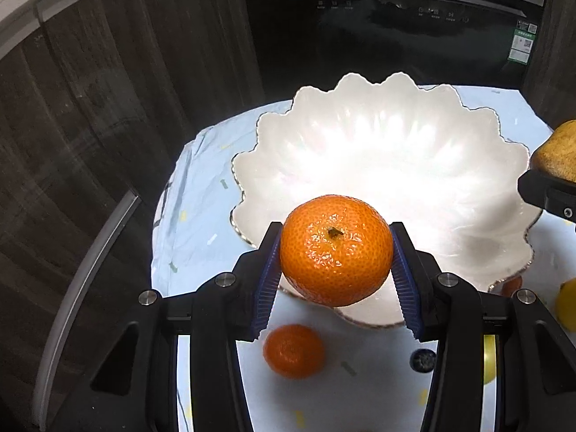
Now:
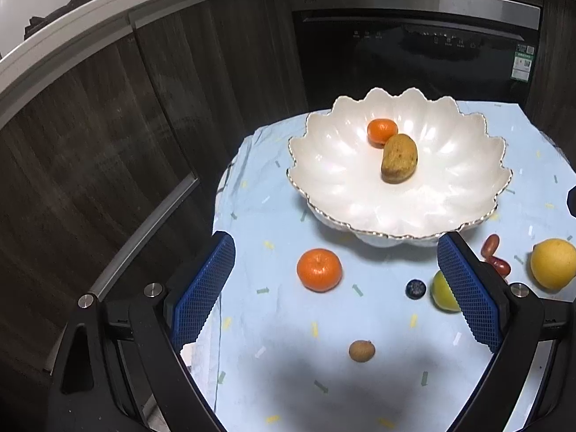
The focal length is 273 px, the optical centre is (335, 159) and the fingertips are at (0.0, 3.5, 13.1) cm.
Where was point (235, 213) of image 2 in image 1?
[175, 263]
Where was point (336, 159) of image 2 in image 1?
[301, 175]
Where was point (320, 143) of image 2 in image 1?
[279, 155]
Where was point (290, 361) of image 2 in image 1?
out of view
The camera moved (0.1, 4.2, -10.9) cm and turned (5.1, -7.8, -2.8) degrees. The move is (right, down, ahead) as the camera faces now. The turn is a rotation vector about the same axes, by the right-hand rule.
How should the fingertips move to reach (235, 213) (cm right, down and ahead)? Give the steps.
Match in image 1: (175, 263)
Lens distortion: too large to triangulate
Depth by eye ≈ 34.3 cm
Right of the camera ≈ -13.3 cm
Down from the camera ≈ 7.2 cm
From the fingertips = (right, down, depth) - fingertips = (-13.3, 7.2, 34.3) - (0.0, 3.5, 13.1) = (-13.3, 3.7, 21.2) cm
Between the fingers? no
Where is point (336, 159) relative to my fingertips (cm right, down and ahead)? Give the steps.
Match in image 1: (301, 175)
Lens distortion: small
With the camera's turn undone = (301, 175) rotated by (-5.1, 7.8, 2.8) degrees = (337, 199)
Shift in y = 199 - 159 = 40 px
Pixels from centre = 199 - 159 = 40 px
Depth = (focal length × move down - pixels from centre × move ahead) / shift = (273 × 4.2 - 40 × (-10.9)) / 40 = (1146.6 - (-436)) / 40 = 1582.6 / 40 = 39.6 cm
Right of the camera = (x - centre x) × depth / focal length = (336 - 335) × 39.6 / 273 = 0.1 cm
Down from the camera = (y - centre y) × depth / focal length = (159 - 159) × 39.6 / 273 = 0.0 cm
From the fingertips = (right, down, depth) - fingertips = (0.1, 0.0, 39.6) - (0.0, 3.5, 13.1) = (0.1, -3.5, 26.5) cm
Between the fingers? no
